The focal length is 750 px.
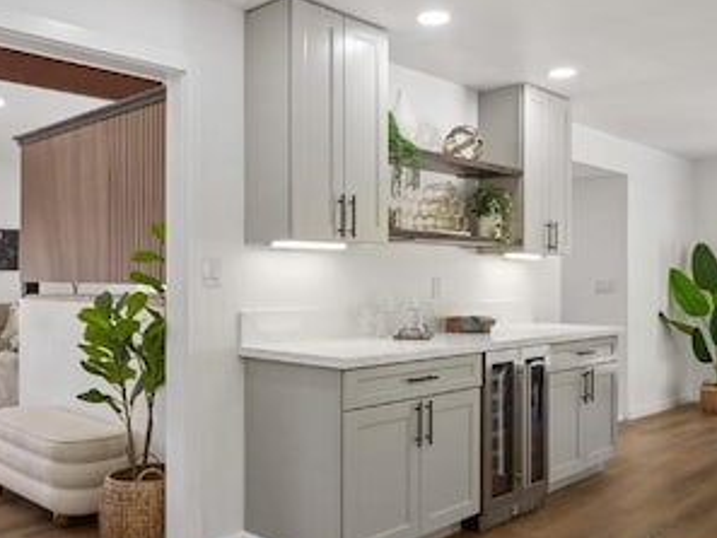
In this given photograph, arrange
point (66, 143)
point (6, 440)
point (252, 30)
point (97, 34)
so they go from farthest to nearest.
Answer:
point (66, 143) > point (6, 440) > point (252, 30) > point (97, 34)

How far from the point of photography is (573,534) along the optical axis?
3797 mm

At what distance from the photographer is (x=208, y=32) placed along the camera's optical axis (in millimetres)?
3411

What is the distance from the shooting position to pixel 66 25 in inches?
113

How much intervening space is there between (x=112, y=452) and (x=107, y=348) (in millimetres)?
730

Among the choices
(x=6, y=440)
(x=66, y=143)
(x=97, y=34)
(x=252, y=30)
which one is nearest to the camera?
(x=97, y=34)

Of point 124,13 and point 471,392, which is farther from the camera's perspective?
point 471,392

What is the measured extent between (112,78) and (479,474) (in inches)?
120

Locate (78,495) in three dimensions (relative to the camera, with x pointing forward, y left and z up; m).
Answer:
(3.79, 1.43, -1.16)

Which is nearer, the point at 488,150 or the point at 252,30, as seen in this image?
the point at 252,30

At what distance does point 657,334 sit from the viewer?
727 centimetres

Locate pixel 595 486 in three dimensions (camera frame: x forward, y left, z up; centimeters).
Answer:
(468, -146, -135)

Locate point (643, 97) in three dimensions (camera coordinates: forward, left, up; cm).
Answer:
(527, -197, 119)

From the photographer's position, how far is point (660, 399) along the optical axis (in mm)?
7280

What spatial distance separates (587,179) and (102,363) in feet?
16.5

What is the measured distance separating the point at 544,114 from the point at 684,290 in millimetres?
2987

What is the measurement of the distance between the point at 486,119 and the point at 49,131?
3.02m

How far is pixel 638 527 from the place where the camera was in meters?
3.91

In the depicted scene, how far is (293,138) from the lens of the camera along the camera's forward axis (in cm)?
340

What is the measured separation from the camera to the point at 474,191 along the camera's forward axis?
4.97 metres

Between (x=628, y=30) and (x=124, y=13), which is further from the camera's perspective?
(x=628, y=30)

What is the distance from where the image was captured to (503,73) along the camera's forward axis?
469cm

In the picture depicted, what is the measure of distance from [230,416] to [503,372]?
1.46 m
